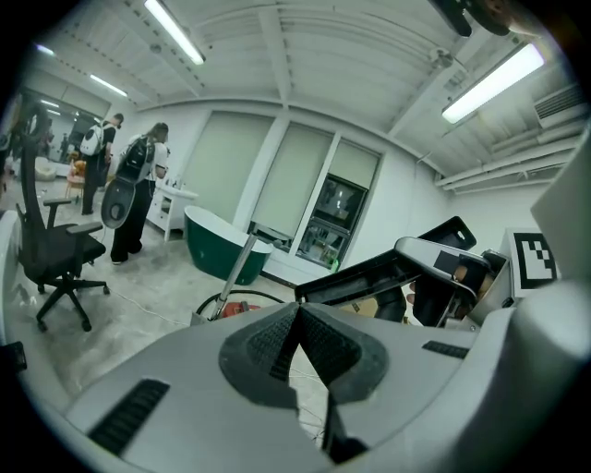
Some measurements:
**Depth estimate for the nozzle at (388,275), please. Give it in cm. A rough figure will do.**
16 cm.

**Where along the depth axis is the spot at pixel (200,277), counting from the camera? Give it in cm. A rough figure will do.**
139 cm.

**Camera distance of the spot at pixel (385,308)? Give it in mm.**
148 mm.

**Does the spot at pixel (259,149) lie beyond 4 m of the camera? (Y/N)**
N.

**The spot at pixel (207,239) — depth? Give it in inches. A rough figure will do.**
55 in.

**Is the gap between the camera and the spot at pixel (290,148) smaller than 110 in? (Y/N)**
Y.

